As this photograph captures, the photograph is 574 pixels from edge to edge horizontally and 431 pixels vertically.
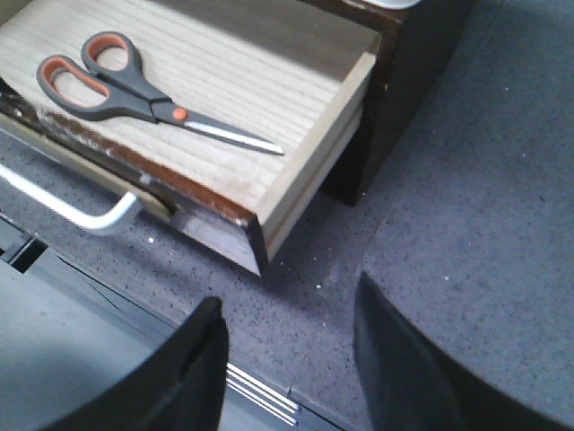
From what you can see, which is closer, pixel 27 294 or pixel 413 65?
pixel 413 65

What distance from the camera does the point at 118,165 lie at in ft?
0.786

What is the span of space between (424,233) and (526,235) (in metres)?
0.091

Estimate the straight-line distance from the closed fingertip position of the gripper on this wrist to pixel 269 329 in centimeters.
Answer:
26.0

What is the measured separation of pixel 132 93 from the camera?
0.334 meters

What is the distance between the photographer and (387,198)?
424 millimetres

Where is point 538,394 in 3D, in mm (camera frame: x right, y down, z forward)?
(193, 144, 337)

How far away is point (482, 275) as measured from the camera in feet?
1.263

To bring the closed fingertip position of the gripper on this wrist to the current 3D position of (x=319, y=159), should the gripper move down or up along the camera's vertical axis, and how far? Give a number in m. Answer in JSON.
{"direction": "up", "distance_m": 0.060}

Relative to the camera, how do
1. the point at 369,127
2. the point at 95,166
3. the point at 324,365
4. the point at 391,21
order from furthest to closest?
1. the point at 324,365
2. the point at 369,127
3. the point at 95,166
4. the point at 391,21

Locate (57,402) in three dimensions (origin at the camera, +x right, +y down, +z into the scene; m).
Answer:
(-0.569, 0.496, 1.120)

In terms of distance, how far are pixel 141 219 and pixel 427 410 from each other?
0.388 m

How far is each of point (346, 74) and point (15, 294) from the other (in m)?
1.263

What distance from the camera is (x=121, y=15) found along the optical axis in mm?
387

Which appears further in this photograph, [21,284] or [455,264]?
[21,284]

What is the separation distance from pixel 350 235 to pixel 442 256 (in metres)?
0.083

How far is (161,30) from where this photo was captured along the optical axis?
37.8 cm

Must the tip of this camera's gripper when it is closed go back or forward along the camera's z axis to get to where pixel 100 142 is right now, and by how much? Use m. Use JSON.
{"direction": "forward", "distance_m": 0.119}

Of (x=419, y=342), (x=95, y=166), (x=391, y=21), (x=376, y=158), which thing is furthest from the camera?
(x=376, y=158)

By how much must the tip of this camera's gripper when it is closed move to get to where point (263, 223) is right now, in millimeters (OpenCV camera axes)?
(-14, -23, 108)

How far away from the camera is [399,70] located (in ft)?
0.937

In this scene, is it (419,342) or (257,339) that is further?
(257,339)

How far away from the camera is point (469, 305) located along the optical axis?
0.372 m

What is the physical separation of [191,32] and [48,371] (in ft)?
3.626

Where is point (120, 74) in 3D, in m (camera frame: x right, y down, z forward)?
(-0.123, -0.098, 0.335)

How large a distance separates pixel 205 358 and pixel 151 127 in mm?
260

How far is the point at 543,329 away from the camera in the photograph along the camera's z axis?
0.362 m
